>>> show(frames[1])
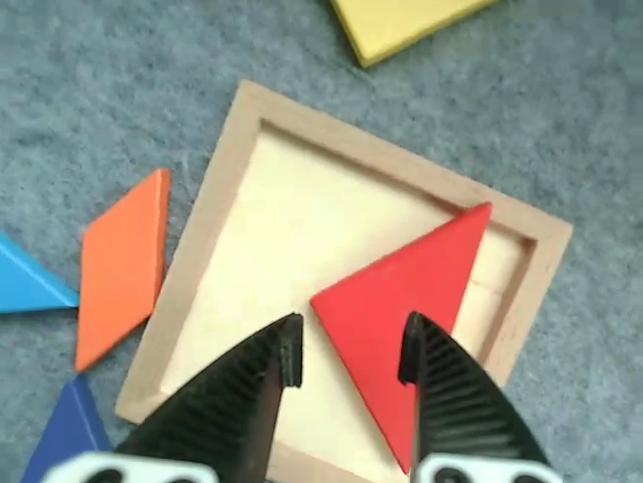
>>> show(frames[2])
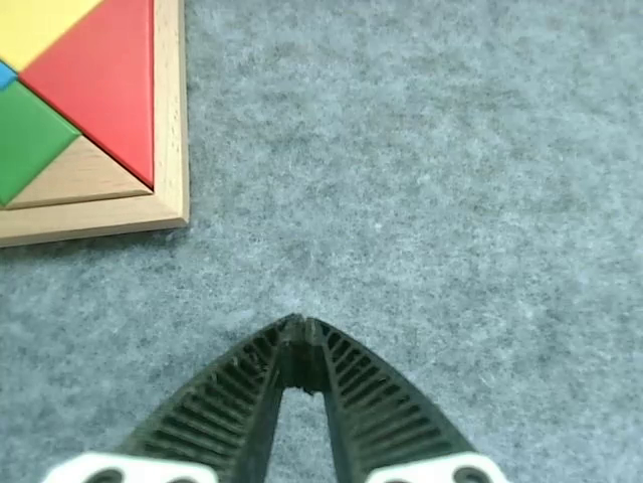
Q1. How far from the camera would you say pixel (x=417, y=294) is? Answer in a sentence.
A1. Its depth is about 152 mm.

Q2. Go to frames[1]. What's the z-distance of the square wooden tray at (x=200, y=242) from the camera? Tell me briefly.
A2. 153 mm from the camera.

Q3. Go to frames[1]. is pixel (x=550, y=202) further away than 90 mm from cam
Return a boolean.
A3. true

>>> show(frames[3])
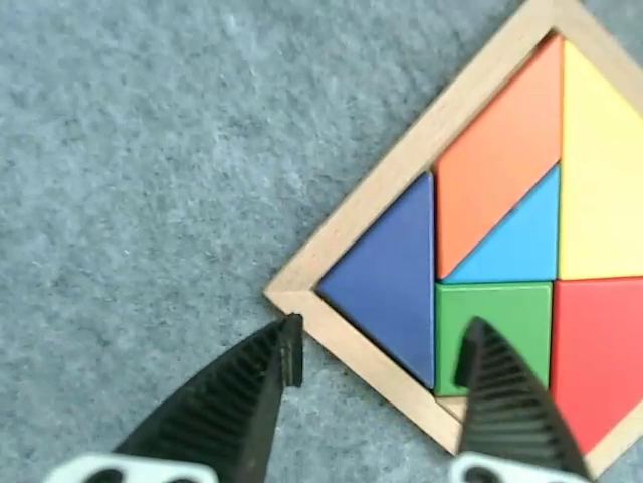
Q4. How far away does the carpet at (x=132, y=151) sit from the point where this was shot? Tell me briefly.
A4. Roughly 137 mm from the viewpoint.

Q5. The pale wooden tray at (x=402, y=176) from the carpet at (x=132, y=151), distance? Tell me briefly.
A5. Roughly 81 mm in a straight line.

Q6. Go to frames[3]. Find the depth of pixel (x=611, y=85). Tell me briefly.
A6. Around 129 mm.

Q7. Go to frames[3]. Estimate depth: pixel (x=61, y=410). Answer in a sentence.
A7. Its depth is about 147 mm.

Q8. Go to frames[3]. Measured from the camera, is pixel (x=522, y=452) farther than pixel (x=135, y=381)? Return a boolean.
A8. false

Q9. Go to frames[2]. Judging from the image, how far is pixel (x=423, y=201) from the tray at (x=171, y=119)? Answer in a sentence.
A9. It's about 94 mm.

